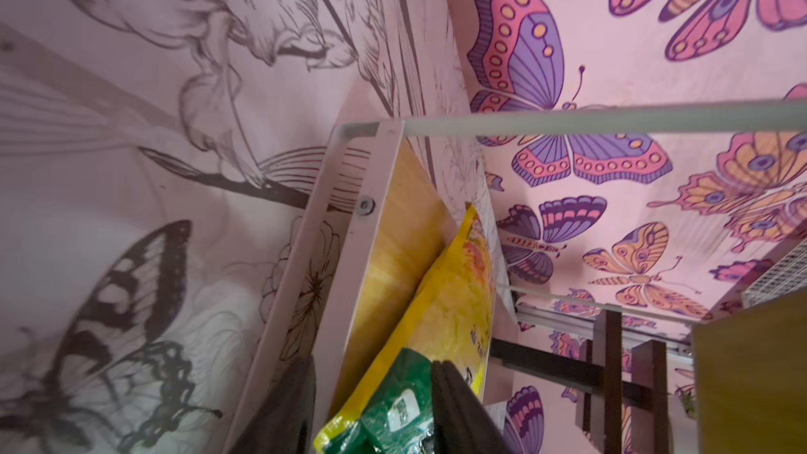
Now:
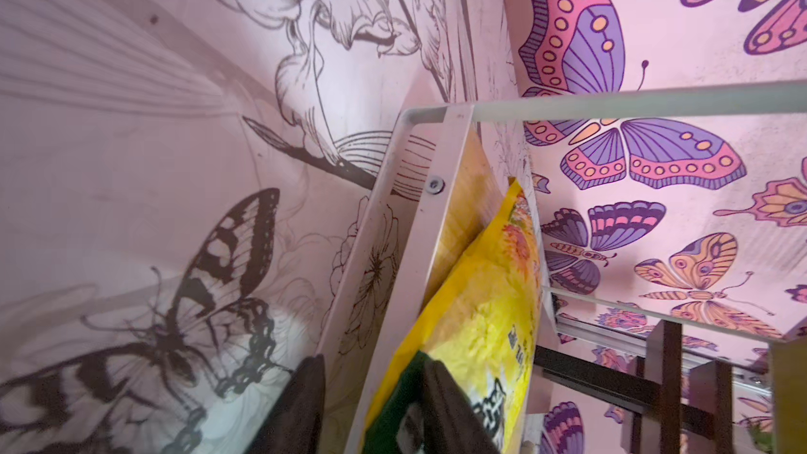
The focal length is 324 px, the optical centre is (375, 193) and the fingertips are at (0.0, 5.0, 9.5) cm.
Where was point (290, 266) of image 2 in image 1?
[208, 301]
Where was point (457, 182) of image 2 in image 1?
[389, 203]
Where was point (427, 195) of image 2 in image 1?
[357, 216]
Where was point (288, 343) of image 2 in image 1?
[210, 382]
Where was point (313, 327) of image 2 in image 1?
[241, 360]
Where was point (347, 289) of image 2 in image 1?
[279, 316]
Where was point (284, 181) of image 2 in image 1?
[196, 211]
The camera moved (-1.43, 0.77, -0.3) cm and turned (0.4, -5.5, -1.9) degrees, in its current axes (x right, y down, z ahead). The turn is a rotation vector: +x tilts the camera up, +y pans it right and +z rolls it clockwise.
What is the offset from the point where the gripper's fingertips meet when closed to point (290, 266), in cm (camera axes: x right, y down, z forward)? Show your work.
Match in image 1: (208, 301)
Lens distortion: small
With the camera's turn undone = (208, 301) rotated by (-0.4, 5.5, 1.9) degrees = (242, 294)
Parallax in x = 242 - 290 = -48 px
Pixels from centre = 242 - 375 = -133 px
Depth = (focal length * move right - pixels from centre * move ahead) / parallax = (324 * (-1.43) - (-133) * (-0.3)) / (-48) = (-463.32 - 39.9) / (-48) = -503.22 / (-48) = 10.5 cm
Right of the camera: about -2.8 cm
Down from the camera: about 2.2 cm
Offset = (right, down, depth) - fingertips = (-2.8, 2.2, 10.5) - (0.0, 5.0, 9.5) = (-2.8, -2.8, 1.0) cm
Between the fingers? no
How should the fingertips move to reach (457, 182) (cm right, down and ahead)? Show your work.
Match in image 1: (389, 203)
Lens distortion: small
With the camera's turn undone = (389, 203) rotated by (-0.4, 5.5, 1.9) degrees = (420, 206)
Parallax in x = 420 - 457 = -37 px
Pixels from centre = 420 - 375 = 45 px
Depth = (focal length * move right - pixels from centre * move ahead) / parallax = (324 * (-1.43) - 45 * (-0.3)) / (-37) = (-463.32 - (-13.5)) / (-37) = -449.82 / (-37) = 12.2 cm
Right of the camera = (x - centre x) * depth / focal length = (457 - 375) * 12.2 / 324 = 3.1 cm
Down from the camera = (y - centre y) * depth / focal length = (182 - 193) * 12.2 / 324 = -0.4 cm
Offset = (right, down, depth) - fingertips = (3.1, -0.4, 12.2) - (0.0, 5.0, 9.5) = (3.1, -5.4, 2.7) cm
Between the fingers? no
